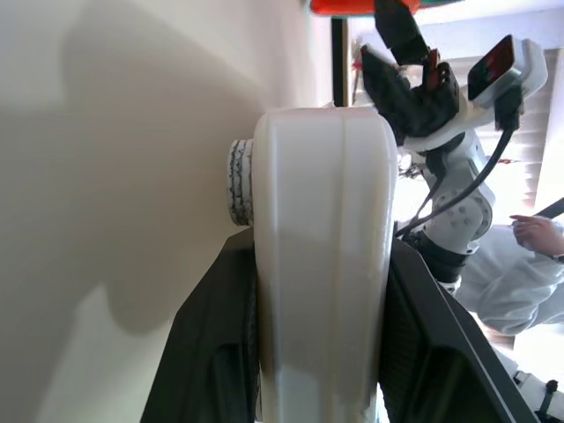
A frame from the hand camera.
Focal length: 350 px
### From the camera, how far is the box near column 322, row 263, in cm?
6.3 centimetres or so.

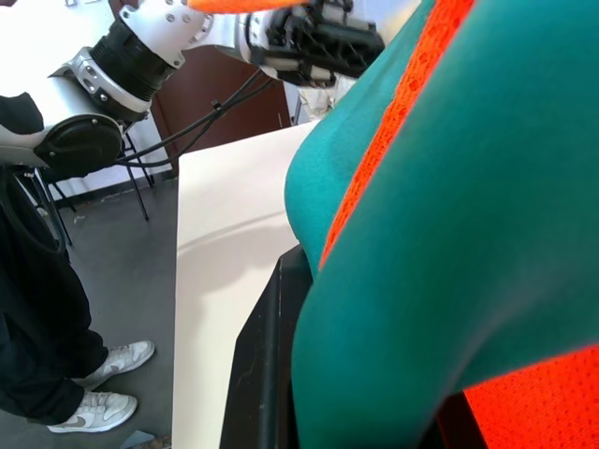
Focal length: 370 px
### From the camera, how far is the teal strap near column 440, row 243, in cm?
4.4 centimetres or so.

